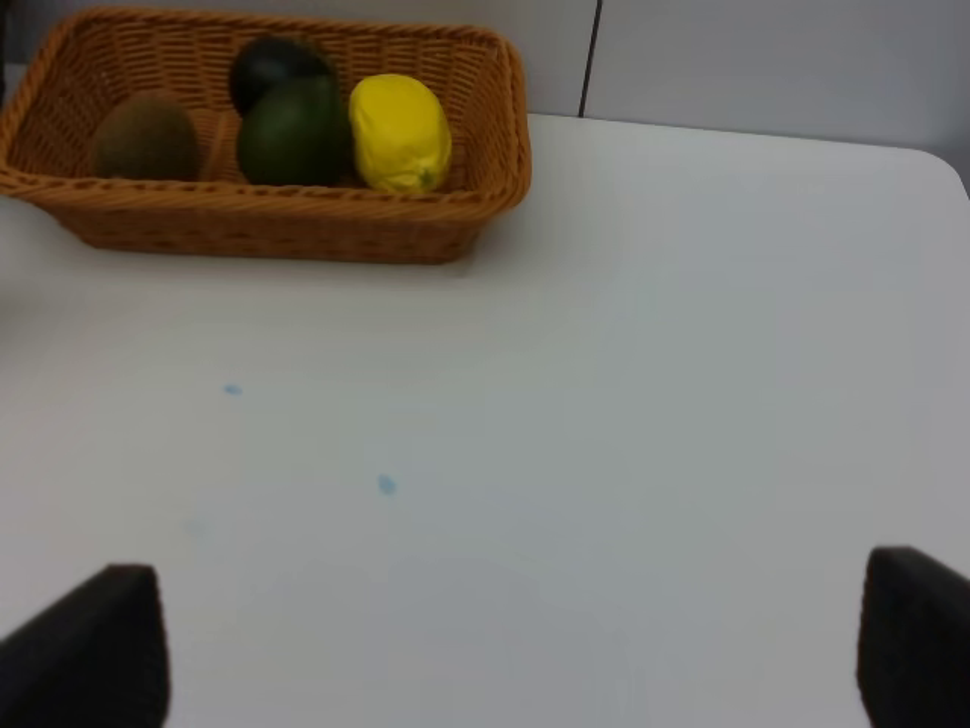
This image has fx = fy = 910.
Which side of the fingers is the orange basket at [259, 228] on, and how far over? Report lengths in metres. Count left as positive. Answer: 0.130
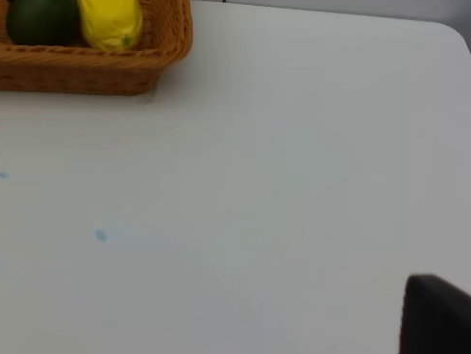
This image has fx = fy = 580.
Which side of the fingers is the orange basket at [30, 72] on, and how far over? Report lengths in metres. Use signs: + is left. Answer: 0.121
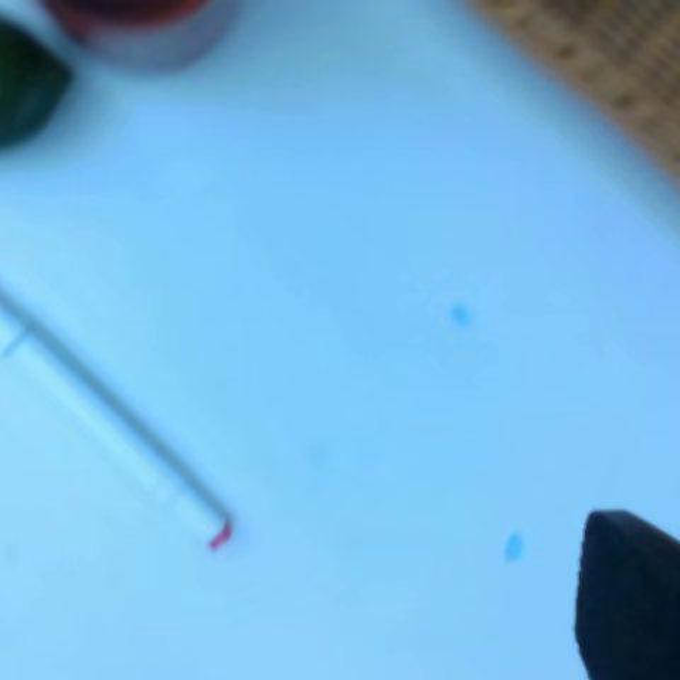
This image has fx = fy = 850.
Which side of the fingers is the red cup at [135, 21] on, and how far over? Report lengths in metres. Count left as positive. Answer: 0.032
